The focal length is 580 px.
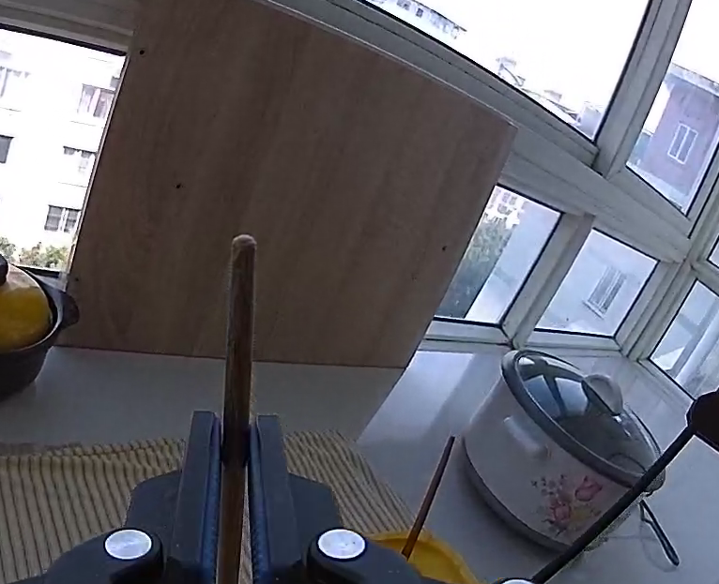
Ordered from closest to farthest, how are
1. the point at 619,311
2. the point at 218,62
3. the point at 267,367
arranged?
1. the point at 218,62
2. the point at 267,367
3. the point at 619,311

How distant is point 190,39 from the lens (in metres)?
0.49

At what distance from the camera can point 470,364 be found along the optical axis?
1086 mm

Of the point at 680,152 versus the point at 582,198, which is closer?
the point at 582,198

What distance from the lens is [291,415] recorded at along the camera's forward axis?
0.67 meters

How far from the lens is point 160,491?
0.09 m

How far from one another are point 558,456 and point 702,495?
0.81 meters

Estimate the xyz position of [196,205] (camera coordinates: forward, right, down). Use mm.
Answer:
(584, -168, -91)

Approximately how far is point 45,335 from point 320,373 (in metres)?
0.41

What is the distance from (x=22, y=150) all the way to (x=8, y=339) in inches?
9.54

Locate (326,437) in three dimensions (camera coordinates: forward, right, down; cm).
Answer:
(64.6, -3.4, 16.5)

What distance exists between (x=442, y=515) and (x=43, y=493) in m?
0.44

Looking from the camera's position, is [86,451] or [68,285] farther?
[68,285]

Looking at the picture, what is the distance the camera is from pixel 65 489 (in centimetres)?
40.7

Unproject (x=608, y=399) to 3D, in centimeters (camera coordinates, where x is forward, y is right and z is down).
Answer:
(67.9, 32.2, 13.3)

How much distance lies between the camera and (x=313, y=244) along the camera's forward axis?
69.6cm

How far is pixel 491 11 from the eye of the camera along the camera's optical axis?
0.81 m

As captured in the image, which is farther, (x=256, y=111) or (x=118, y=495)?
(x=256, y=111)

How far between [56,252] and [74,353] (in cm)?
14.2

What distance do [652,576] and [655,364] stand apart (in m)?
1.21

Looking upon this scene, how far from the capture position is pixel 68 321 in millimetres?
493

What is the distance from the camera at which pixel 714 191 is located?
156.3cm

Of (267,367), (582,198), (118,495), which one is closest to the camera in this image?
(118,495)
